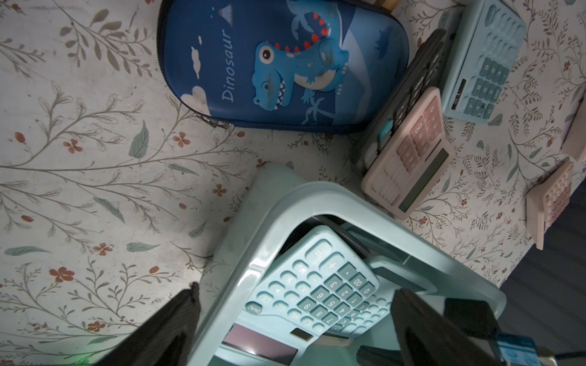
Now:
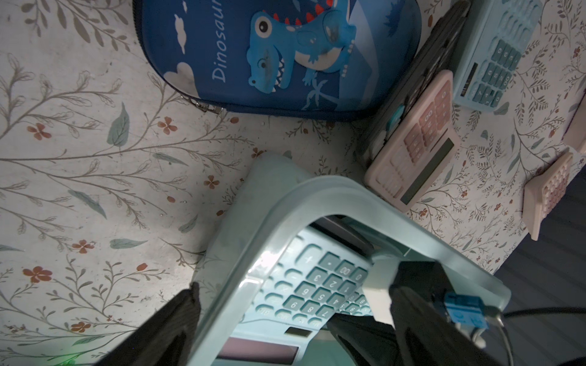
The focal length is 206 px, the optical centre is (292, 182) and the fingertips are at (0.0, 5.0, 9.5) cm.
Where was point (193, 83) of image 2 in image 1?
[205, 103]
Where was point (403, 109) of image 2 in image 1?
[392, 123]
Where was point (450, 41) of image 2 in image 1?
[432, 63]
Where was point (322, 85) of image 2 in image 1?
[319, 102]
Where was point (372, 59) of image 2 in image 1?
[365, 79]
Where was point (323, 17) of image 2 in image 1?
[318, 44]
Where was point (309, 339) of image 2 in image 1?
[309, 344]
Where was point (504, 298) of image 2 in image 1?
[500, 302]
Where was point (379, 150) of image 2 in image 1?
[374, 160]
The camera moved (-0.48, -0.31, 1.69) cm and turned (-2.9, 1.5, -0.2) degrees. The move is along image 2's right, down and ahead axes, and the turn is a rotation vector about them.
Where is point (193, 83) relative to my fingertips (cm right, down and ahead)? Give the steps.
In image 1: (205, 103)
Lens distortion: small
Without the rotation = (205, 103) rotated by (2.9, -1.5, 0.2) degrees = (197, 89)
Disparity in y = 89 - 83 = 6 px, too small to triangulate
Estimated depth: about 14.6 cm
Right of the camera: about -7.1 cm
Down from the camera: about -6.6 cm
Offset = (right, down, depth) - fingertips = (-7.1, -6.6, 14.6) - (0.0, 5.0, 9.5) = (-7.1, -11.6, 5.1) cm
Would the fingertips close on that exact spot? no
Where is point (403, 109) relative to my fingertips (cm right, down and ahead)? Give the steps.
In image 1: (392, 123)
Lens distortion: small
Without the rotation = (392, 123) rotated by (2.9, -1.5, 0.2) degrees = (387, 113)
Disparity in x = 387 - 403 = -16 px
Pixels from centre = 387 - 292 = 95 px
Depth = (focal length * move right - pixels from centre * move ahead) / disparity = (206 * (-0.48) - 95 * 1.69) / (-16) = (-98.88 - 160.55) / (-16) = -259.43 / (-16) = 16.2 cm
Right of the camera: about 8.8 cm
Down from the camera: about -5.4 cm
Offset = (right, down, depth) - fingertips = (8.8, -5.4, 16.2) - (0.0, 5.0, 9.5) = (8.8, -10.4, 6.7) cm
Would the fingertips close on that exact spot? no
